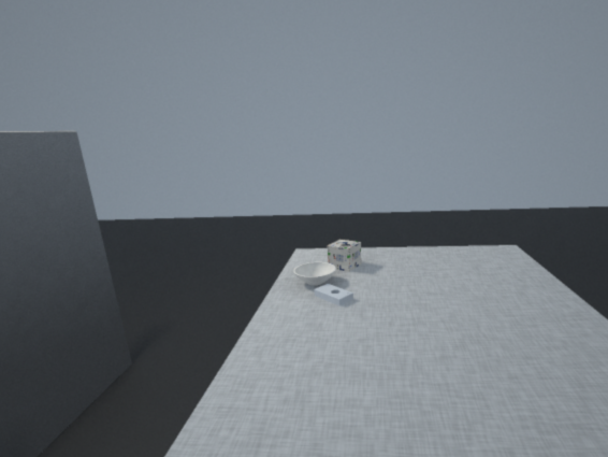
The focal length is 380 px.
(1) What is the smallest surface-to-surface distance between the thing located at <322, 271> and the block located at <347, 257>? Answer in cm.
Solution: 5.1
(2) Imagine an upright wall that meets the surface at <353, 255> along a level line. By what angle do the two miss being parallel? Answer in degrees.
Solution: 0
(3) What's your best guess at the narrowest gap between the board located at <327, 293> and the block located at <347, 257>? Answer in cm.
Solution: 13.2
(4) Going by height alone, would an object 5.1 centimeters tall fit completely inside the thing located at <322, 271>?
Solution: No.
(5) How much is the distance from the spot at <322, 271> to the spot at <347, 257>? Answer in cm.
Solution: 8.3
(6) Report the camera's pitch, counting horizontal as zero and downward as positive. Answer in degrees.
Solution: 14
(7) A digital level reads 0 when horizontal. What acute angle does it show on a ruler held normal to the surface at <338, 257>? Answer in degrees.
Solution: 0
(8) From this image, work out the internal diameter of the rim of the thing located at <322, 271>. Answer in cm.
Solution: 10.4
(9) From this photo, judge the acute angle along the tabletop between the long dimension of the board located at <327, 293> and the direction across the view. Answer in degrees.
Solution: 51
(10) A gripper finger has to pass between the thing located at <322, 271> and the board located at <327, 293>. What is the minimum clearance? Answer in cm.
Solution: 1.6
